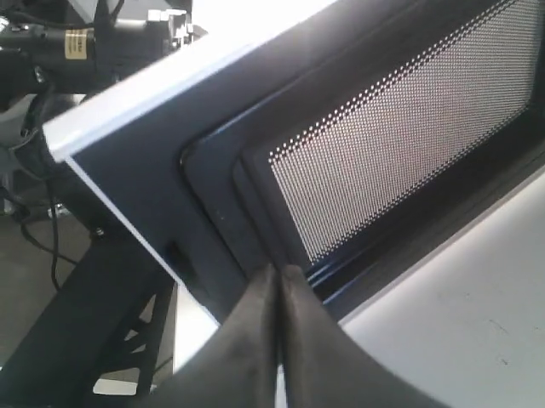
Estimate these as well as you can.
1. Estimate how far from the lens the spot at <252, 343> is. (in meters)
0.077 m
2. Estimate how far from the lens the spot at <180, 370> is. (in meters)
0.067 m
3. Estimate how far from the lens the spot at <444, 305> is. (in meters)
0.324 m
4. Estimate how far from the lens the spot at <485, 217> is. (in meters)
0.365 m
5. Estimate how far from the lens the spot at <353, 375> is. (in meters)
0.068 m
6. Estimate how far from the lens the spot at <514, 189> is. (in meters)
0.375 m
